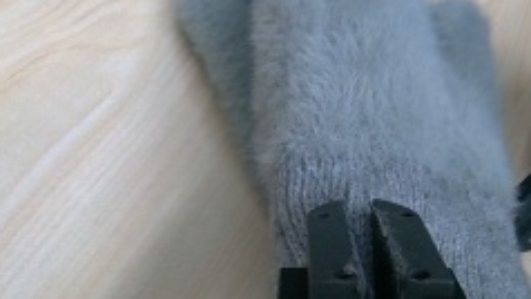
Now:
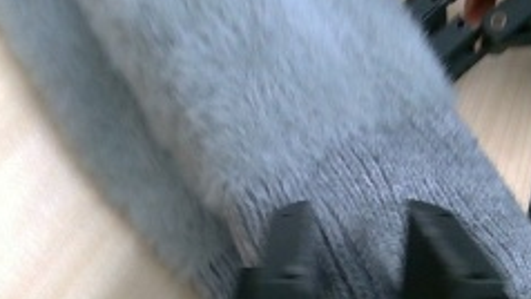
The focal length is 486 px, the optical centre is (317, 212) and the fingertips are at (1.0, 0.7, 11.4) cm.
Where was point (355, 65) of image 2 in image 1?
[441, 125]
